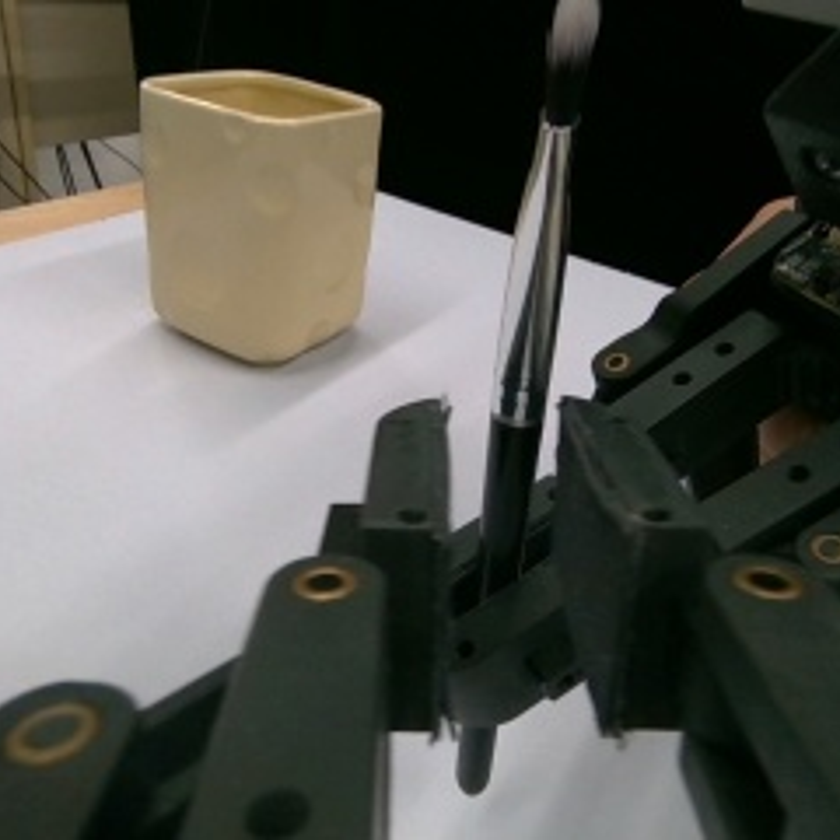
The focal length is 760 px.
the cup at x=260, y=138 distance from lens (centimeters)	28.2
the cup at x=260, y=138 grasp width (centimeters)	9.5
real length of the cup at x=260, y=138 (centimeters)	13.9
